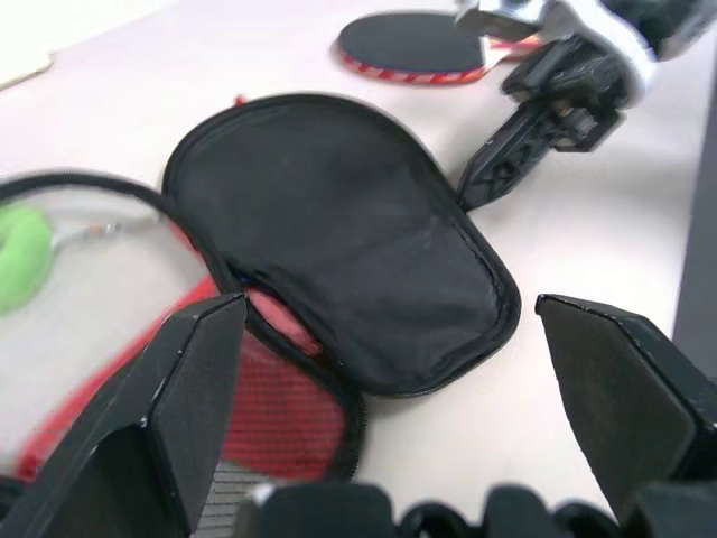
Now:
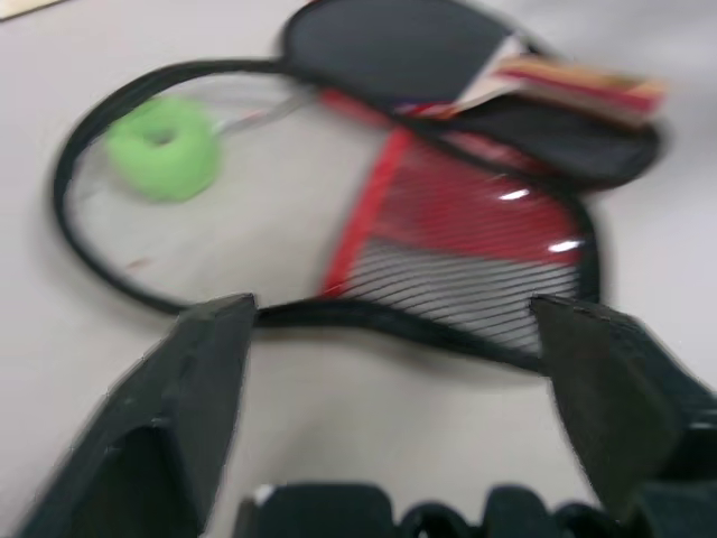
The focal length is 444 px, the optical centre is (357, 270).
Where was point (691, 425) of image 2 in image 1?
on the gripper
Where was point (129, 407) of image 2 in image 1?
on the gripper
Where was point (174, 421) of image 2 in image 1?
on the gripper
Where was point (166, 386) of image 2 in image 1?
on the gripper
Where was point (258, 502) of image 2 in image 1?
on the gripper
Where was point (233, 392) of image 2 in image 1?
on the gripper
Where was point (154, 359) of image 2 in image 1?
on the gripper
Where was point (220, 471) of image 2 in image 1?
on the gripper
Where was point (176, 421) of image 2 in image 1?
on the gripper
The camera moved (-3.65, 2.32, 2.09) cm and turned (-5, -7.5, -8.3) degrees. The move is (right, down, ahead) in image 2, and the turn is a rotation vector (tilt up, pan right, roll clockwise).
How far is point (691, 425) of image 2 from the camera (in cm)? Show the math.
In image 1: it moves with the camera, so can't triangulate
Depth by eye: about 5.8 cm
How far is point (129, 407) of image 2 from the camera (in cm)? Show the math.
In image 1: it moves with the camera, so can't triangulate
Depth by eye: about 6.0 cm
